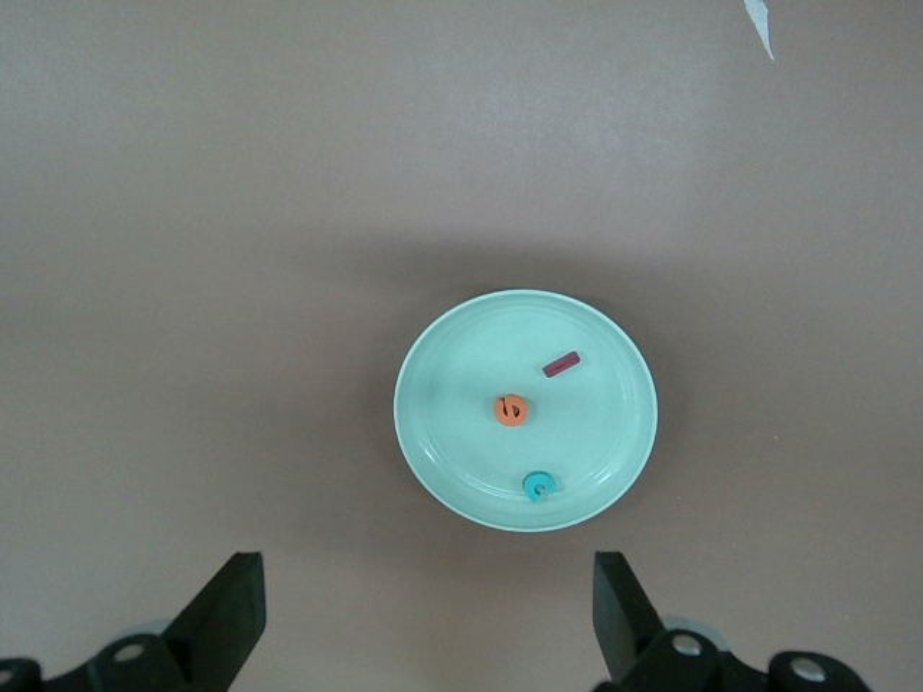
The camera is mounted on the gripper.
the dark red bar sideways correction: 8.9 centimeters right
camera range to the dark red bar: 41.9 centimeters
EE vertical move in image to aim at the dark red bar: up
